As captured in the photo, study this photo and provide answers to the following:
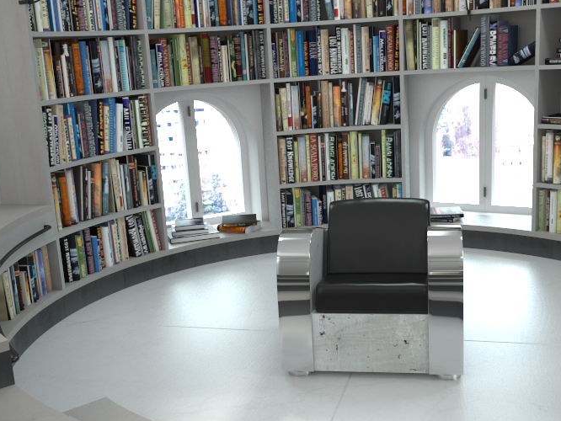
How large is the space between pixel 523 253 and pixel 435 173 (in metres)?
13.6

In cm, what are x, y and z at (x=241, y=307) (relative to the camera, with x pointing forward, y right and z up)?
(444, -23, -58)

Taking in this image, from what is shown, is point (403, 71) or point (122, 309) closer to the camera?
point (122, 309)

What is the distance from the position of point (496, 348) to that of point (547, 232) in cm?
167

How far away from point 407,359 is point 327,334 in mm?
372

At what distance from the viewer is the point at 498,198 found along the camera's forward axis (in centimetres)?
2855

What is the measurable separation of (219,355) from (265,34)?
2.55 metres

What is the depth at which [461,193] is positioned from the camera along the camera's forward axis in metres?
28.4

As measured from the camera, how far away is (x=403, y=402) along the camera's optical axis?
10.3 feet

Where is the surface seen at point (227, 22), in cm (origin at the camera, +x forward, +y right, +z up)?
(526, -38, 132)

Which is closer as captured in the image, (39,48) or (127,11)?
(39,48)

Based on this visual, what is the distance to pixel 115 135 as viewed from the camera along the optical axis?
4.82 metres

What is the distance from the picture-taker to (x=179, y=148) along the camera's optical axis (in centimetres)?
2369

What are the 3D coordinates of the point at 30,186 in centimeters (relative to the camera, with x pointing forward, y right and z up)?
(432, -145, 14)

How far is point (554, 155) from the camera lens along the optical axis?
4.91 metres

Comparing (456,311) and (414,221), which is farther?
(414,221)

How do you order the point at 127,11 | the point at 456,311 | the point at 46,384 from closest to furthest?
1. the point at 456,311
2. the point at 46,384
3. the point at 127,11

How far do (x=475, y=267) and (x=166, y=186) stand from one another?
1918cm

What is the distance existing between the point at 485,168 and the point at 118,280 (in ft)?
9.36

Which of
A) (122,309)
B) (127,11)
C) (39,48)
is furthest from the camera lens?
(127,11)

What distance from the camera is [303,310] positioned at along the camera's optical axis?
3.36 meters

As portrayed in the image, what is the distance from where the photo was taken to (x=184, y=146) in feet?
46.0

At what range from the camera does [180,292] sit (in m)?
4.79
